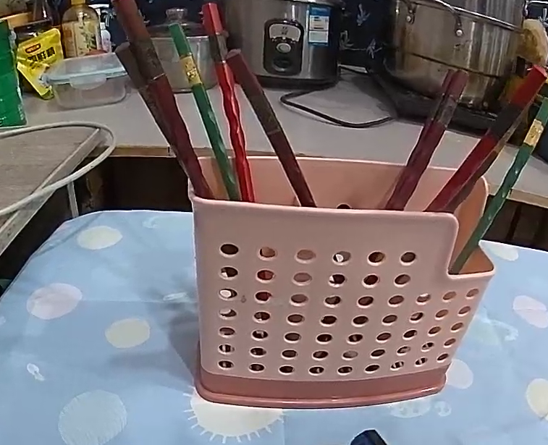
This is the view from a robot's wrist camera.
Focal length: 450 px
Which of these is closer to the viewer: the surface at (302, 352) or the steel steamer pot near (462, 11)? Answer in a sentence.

Weighing the surface at (302, 352) against the steel steamer pot near (462, 11) for camera distance, the nearer is the surface at (302, 352).

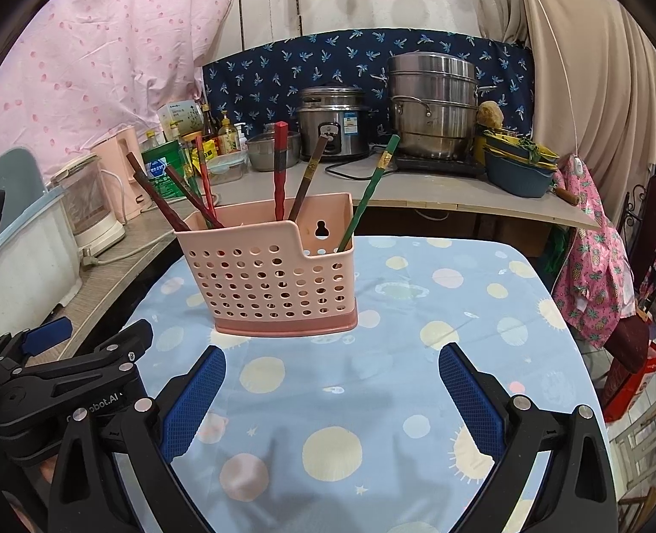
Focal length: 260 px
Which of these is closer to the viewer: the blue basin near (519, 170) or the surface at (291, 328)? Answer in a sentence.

Weighing the blue basin near (519, 170) against the surface at (291, 328) for camera distance, the nearer is the surface at (291, 328).

